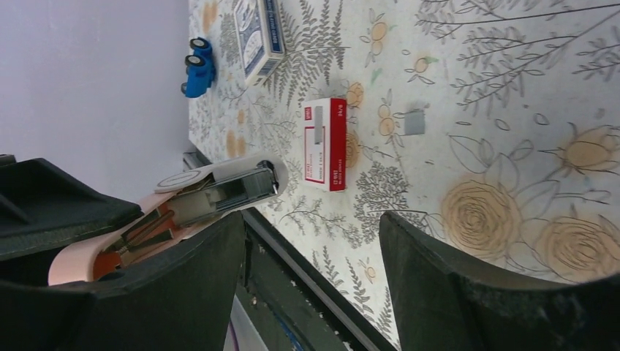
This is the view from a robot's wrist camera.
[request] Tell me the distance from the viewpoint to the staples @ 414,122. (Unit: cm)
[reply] About 18.3 cm.
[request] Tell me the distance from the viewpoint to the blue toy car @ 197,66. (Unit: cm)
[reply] About 44.3 cm.
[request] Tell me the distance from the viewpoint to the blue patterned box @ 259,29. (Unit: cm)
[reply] About 29.8 cm.
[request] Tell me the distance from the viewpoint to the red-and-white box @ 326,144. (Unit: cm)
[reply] About 23.2 cm.
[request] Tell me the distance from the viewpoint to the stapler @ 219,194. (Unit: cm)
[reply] About 16.1 cm.
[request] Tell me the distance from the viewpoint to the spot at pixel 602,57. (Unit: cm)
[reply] About 11.3 cm.
